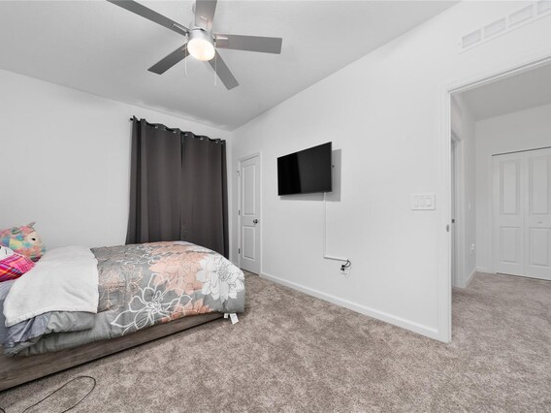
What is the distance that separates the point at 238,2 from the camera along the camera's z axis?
1.62 metres

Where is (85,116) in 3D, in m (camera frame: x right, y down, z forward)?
(-2.43, -1.15, 2.86)

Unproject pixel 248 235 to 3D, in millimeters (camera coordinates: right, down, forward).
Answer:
(-457, 490, 3820)

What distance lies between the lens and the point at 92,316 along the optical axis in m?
1.46

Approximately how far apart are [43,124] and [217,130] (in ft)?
7.39

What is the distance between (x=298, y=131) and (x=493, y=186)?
11.2ft

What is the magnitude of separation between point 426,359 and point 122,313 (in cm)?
214

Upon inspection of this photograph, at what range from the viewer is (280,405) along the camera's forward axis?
1192mm

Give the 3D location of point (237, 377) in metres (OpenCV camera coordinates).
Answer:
(-0.24, 1.06, 1.39)

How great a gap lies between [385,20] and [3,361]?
345 cm

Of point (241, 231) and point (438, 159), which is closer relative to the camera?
point (438, 159)

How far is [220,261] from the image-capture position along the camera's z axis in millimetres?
2097

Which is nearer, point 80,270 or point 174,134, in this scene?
point 80,270

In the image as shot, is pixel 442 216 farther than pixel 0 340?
Yes

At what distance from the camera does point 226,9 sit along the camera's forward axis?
5.47 ft

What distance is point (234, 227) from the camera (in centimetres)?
416

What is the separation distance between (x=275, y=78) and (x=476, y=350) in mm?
3073

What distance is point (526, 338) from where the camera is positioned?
1.78 m

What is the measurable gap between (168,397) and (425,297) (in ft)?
6.40

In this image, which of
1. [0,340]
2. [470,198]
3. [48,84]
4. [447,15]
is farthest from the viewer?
[470,198]

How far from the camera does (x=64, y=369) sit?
1457 millimetres

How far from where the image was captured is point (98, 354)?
1.53 m

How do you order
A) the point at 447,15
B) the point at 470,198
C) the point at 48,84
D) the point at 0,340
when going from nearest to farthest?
1. the point at 0,340
2. the point at 447,15
3. the point at 48,84
4. the point at 470,198
